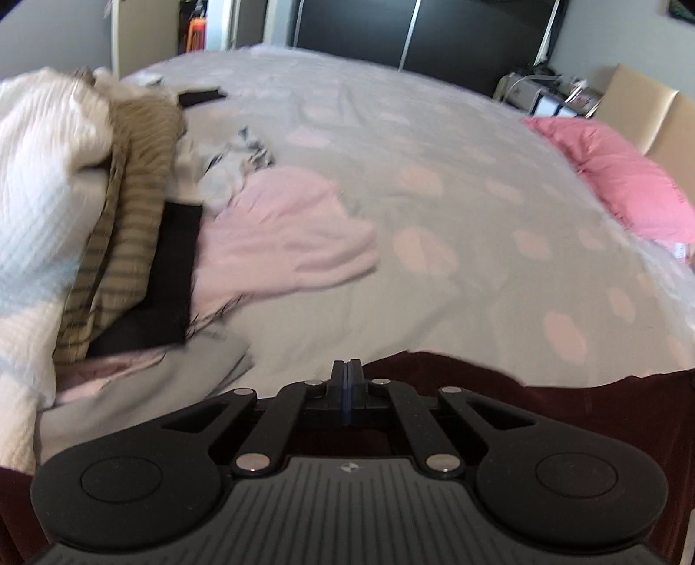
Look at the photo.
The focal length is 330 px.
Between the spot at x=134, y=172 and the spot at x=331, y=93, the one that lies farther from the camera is the spot at x=331, y=93.
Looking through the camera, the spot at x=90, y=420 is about 11.9 centimetres away.
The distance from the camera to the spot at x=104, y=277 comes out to 15.4 centimetres.
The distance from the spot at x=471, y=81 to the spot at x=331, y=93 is 171.4 centimetres.
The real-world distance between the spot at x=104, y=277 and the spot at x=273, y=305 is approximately 12.4 centimetres.
